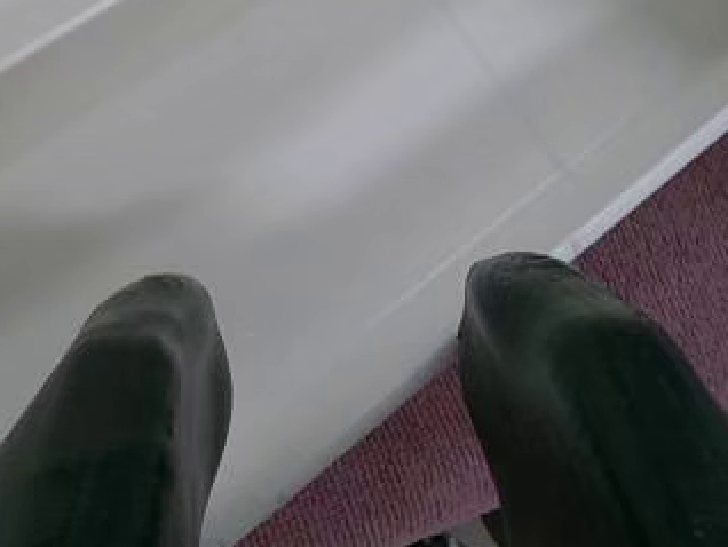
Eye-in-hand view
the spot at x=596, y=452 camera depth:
6.9 centimetres.
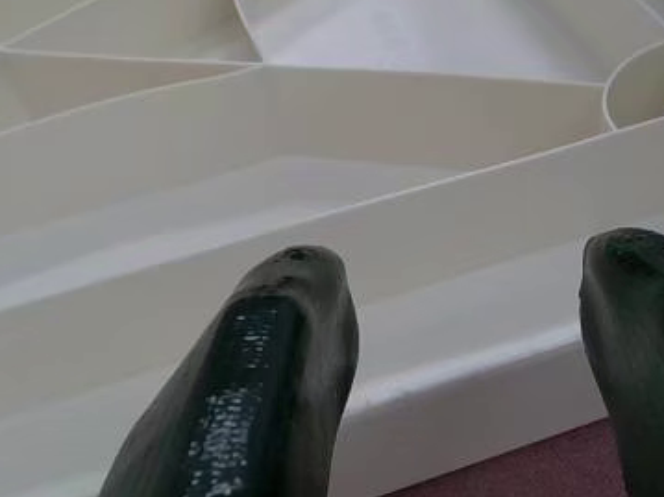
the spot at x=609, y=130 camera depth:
17.2 centimetres.
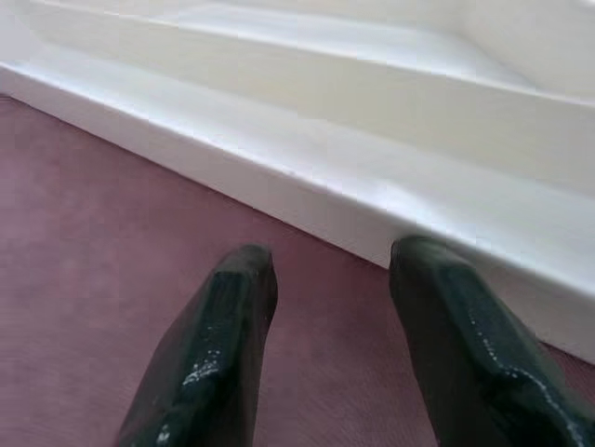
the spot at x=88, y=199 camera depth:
18.2 centimetres.
